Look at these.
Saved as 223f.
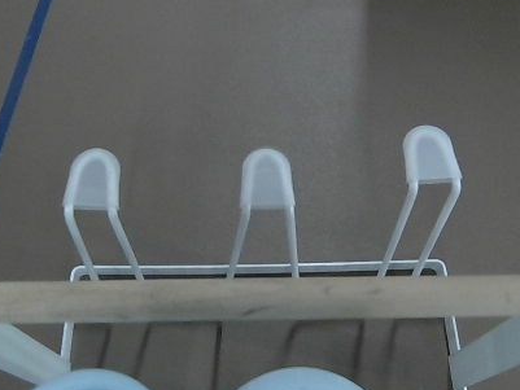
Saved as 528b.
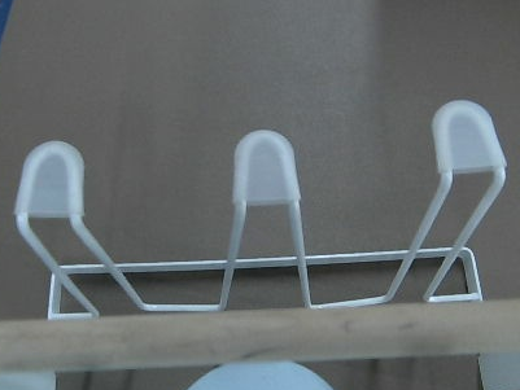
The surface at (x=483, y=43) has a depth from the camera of 0.39 m.
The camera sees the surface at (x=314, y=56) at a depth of 0.38 m.
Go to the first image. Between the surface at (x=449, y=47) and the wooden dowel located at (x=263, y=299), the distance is 0.33 m.
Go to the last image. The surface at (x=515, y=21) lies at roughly 0.39 m from the camera.
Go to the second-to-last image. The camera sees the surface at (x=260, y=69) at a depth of 0.44 m.
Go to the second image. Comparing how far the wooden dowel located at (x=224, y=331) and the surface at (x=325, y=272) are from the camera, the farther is the surface at (x=325, y=272).
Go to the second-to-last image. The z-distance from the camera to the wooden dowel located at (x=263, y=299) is 0.19 m.
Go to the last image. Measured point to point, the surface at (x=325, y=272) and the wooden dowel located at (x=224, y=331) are 0.19 m apart.
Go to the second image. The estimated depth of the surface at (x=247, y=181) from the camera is 0.18 m.
